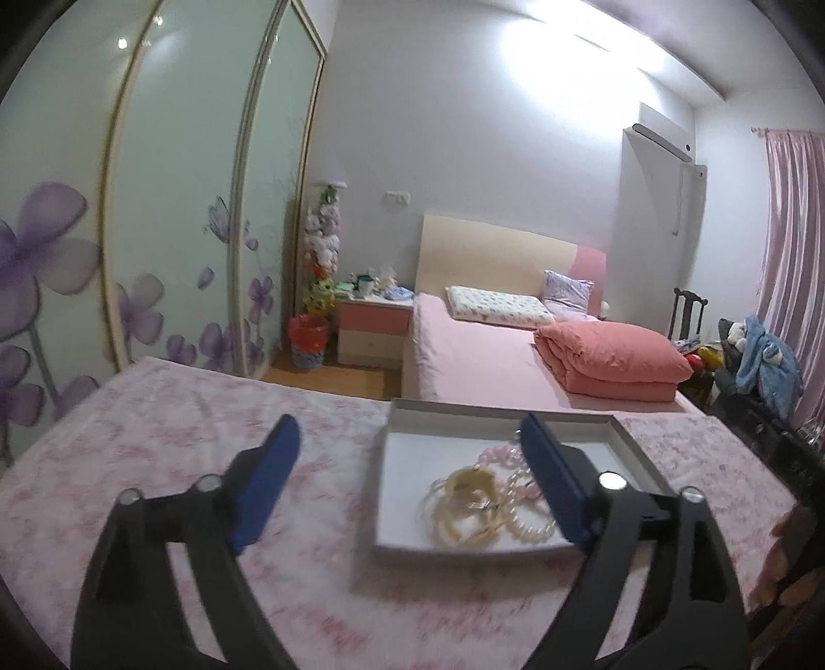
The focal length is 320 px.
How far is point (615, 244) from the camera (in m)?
2.125
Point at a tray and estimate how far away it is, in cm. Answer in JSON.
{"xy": [431, 440], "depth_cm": 35.8}
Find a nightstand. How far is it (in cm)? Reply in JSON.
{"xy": [374, 327], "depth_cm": 196.0}
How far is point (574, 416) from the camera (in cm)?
38.7
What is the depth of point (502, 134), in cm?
186.6
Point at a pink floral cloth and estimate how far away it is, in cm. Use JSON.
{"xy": [164, 424], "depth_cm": 28.4}
